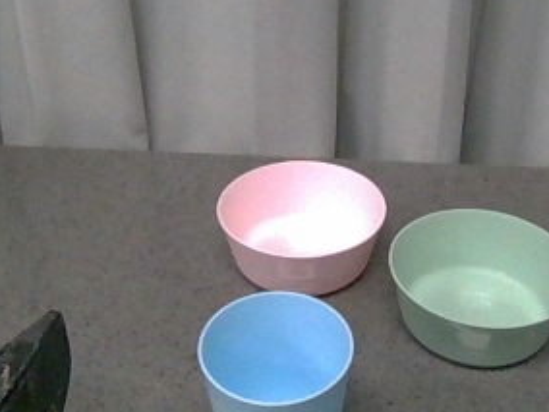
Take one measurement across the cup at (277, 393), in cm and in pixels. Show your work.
True span ≈ 6.4 cm
Opposite edges: (209, 393), (345, 393)
Span in the image = 345 − 209 = 136 px
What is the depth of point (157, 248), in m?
0.59
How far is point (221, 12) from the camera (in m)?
0.64
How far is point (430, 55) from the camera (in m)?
0.65
